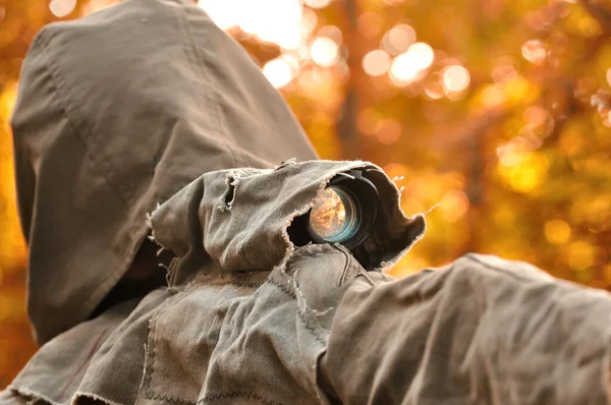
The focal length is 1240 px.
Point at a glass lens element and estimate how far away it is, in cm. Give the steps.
Position in the image: (333, 216)
Edges: (331, 186), (335, 241)
Apparent size = sqrt((335 - 331)^2 + (241 - 186)^2) = 55 px
Physical size ≈ 4.8 cm
Distance from the camera = focal length * physical size / apparent size = 1240 * 4.8 / 55 = 108.2 cm
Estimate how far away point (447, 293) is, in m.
0.863
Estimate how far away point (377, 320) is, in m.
0.919
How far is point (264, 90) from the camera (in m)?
1.549
